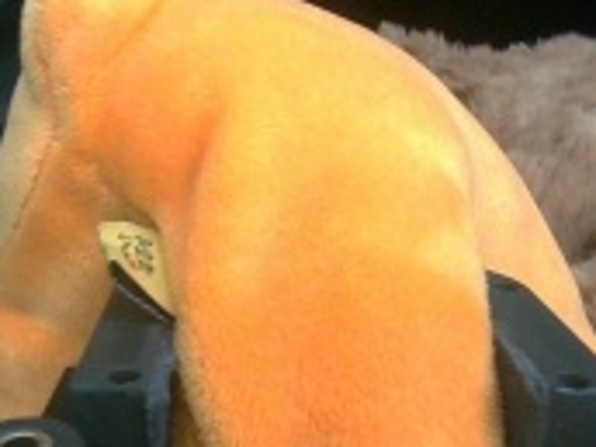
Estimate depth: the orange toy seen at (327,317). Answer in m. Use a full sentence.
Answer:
In this image, the depth of the orange toy seen at (327,317) is roughly 0.082m.
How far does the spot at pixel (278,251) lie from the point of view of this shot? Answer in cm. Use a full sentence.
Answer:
Along the camera's viewing axis, the spot at pixel (278,251) is 8.5cm out.
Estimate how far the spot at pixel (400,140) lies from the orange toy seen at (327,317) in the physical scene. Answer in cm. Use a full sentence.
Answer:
The spot at pixel (400,140) lies at a distance from the orange toy seen at (327,317) of about 2.5cm.
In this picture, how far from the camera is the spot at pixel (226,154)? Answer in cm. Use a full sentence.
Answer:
In camera coordinates, the spot at pixel (226,154) has a depth of 9.0cm.
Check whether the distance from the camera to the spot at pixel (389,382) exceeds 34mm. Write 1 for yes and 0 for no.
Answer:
1
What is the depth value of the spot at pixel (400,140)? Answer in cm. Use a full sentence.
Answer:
The camera is separated from the spot at pixel (400,140) by 9.3cm.
